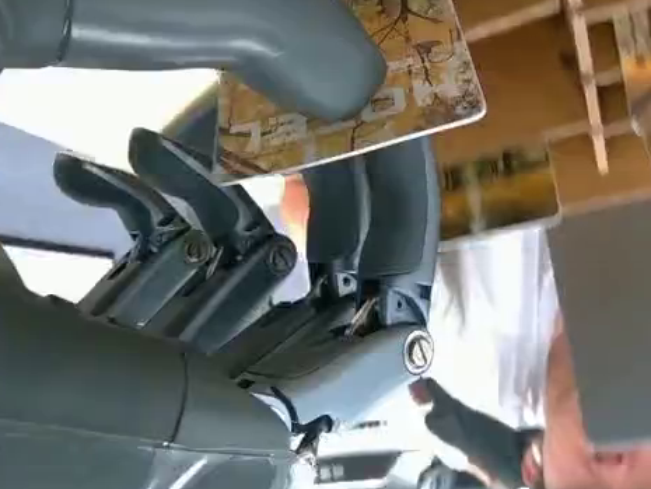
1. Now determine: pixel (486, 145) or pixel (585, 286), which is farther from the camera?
pixel (585, 286)
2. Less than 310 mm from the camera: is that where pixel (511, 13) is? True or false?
true
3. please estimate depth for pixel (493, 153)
about 215 mm
